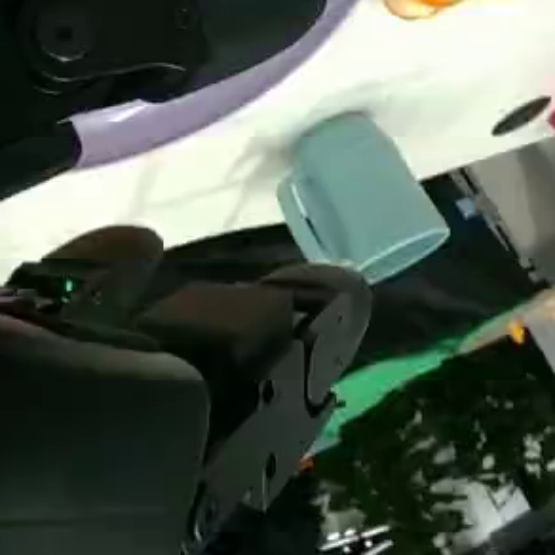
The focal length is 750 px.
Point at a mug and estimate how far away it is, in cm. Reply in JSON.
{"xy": [362, 215], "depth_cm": 46.8}
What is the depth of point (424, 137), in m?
0.600
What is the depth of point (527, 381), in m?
3.607
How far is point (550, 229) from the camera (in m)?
2.058
